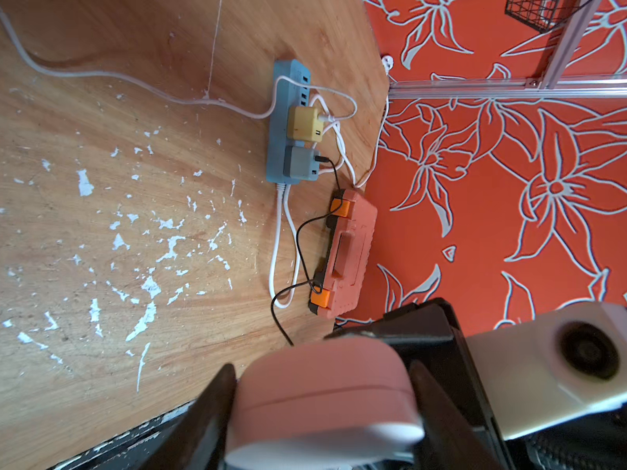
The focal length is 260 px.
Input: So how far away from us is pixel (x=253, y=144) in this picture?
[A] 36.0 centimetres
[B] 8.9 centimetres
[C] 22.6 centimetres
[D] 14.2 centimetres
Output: [A]
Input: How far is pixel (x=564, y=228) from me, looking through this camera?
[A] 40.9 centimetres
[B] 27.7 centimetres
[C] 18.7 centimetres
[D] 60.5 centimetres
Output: [D]
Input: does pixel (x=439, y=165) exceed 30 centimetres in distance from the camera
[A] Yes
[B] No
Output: [A]
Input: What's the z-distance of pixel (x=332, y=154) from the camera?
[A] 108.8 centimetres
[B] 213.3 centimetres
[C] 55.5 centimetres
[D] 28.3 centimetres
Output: [C]
